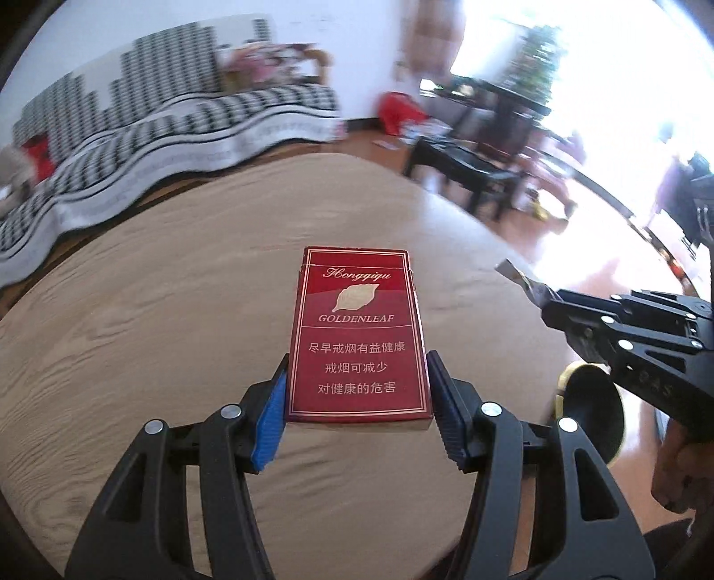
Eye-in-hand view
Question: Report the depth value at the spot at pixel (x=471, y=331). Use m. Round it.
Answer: Close to 0.24 meters.

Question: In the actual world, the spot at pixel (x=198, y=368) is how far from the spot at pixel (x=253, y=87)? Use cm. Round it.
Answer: Looks like 110 centimeters.

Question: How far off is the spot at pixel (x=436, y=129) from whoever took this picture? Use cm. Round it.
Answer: About 193 centimeters from the camera.

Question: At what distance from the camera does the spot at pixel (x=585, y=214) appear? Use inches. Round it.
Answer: About 60 inches.

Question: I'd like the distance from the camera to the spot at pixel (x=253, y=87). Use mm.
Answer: Looks like 809 millimeters.

